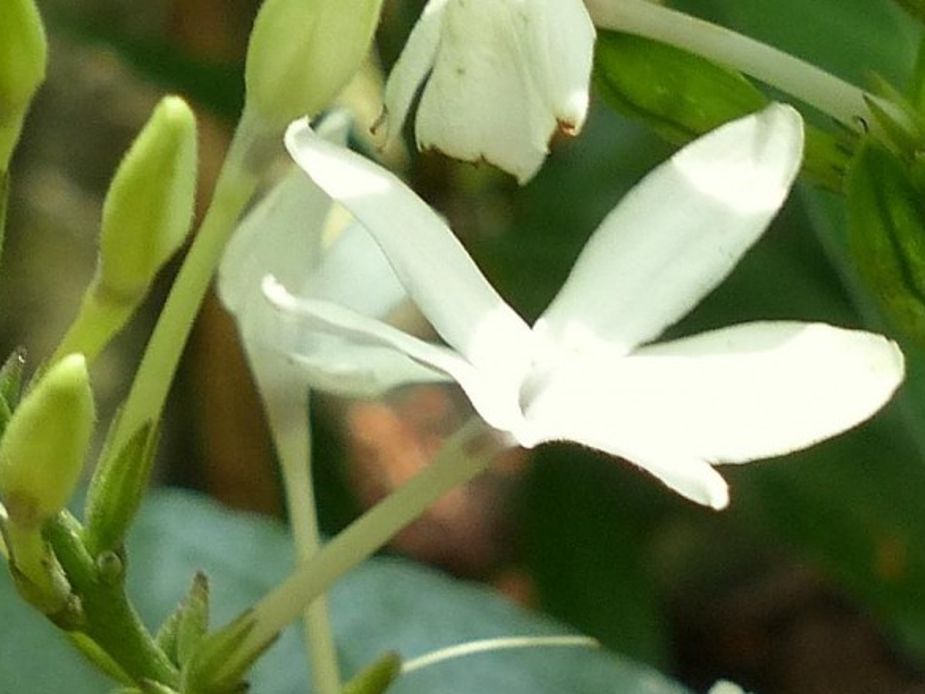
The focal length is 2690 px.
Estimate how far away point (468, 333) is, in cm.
12.3
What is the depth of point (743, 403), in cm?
12.0
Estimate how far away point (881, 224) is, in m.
0.13
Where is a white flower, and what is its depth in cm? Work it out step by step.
Pixel: (620, 316)
Opposite edges: (265, 282), (898, 373)
Size in pixels = √((898 − 265)² + (373 − 282)²) = 640 px
Real size ≈ 2.9 cm
Depth = focal length × real size ÷ size in pixels = 2690 × 2.9 ÷ 640 = 12.2 cm
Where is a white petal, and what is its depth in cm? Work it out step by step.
Pixel: (727, 392)
Opposite edges: (526, 411), (902, 377)
Size in pixels = √((902 − 526)² + (411 − 377)²) = 378 px
Real size ≈ 1.7 cm
Depth = focal length × real size ÷ size in pixels = 2690 × 1.7 ÷ 378 = 12.1 cm
